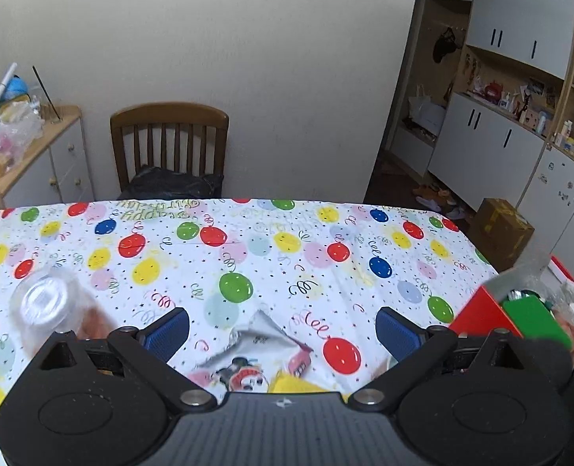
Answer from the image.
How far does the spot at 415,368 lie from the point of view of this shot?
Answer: approximately 70mm
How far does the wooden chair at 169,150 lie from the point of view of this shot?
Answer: approximately 1042mm
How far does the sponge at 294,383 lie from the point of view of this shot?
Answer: approximately 236mm
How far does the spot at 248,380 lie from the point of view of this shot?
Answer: approximately 245mm
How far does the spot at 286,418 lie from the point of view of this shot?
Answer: approximately 52mm
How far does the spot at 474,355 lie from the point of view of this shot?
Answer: approximately 79mm
